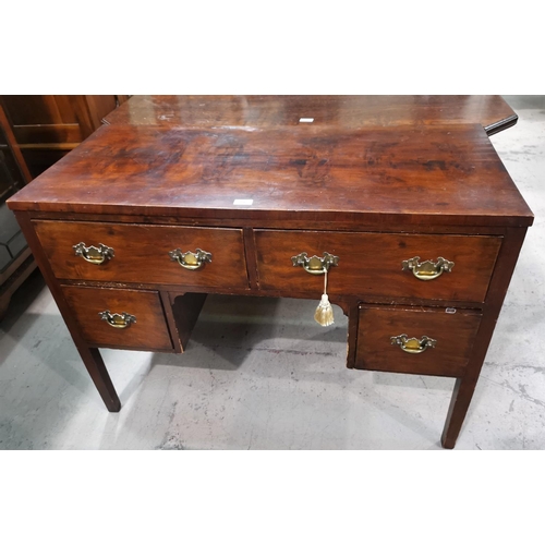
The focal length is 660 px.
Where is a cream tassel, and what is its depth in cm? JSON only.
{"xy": [324, 309], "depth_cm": 150.6}
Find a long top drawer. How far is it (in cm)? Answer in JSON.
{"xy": [144, 254], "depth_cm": 153.2}
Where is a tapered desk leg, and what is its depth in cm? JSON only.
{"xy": [65, 313], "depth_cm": 170.3}
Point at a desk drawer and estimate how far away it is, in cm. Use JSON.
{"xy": [377, 263], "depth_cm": 144.9}
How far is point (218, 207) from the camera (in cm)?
142.0
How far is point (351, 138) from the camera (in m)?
1.658
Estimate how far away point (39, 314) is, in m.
2.358
